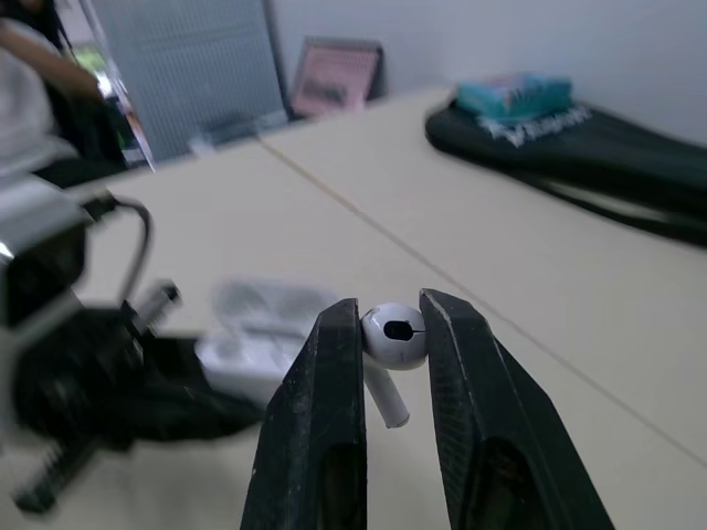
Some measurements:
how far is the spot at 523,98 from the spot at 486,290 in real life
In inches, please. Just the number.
13.9
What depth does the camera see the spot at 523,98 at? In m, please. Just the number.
0.587
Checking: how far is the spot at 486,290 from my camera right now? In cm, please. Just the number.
36.9
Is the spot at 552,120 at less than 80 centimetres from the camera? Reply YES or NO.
YES
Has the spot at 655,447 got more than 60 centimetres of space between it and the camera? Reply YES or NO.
NO
